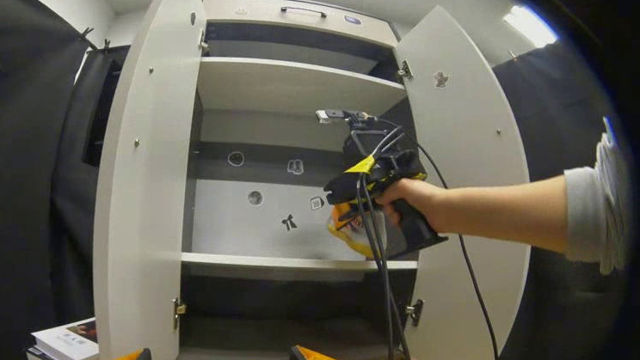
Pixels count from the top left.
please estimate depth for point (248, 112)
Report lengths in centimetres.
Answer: Around 74.9 cm
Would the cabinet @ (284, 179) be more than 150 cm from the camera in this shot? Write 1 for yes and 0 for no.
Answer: 0
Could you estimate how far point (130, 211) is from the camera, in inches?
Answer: Around 7.8 in
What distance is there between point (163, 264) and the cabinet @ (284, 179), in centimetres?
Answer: Around 47.6 cm
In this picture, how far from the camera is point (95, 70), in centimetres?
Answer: Around 77.8 cm
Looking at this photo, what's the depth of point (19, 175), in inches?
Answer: Around 17.2 in
